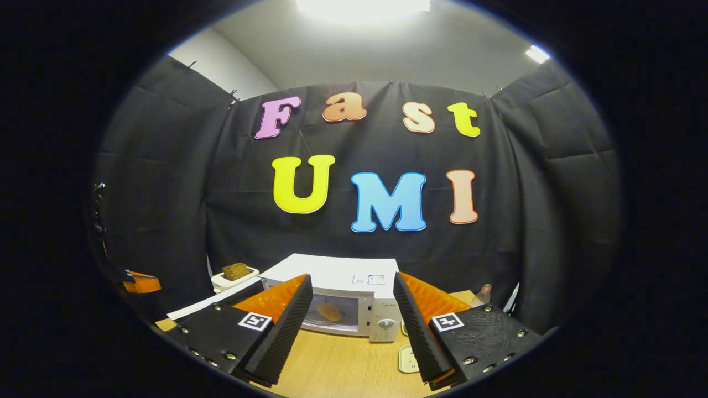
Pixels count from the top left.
Camera-to-pixel column 277, row 321 range? Reply in plain English. 71 mm.
Say the depth of pixel column 487, row 290. Reply in plain English. Close to 335 mm.
What distance separates pixel column 477, row 296 from the camera? Reply in plain English. About 366 mm.
Which has the lower depth value, pixel column 426, row 314 or pixel column 365, row 161? Reply in plain English. That's pixel column 426, row 314.
How far into the scene is pixel column 454, row 162, counting from the camera? Reply in plain English. It's about 752 mm away.
dist pixel column 376, row 223 to pixel column 426, row 314? Reply in plain English. Around 696 mm.
So how far away from us is pixel column 376, row 223 in this picture? Reply in plain English. It's roughly 774 mm from the lens.
Distance between pixel column 365, row 161 and pixel column 487, row 290 please
Reply in plain English. roughly 755 mm
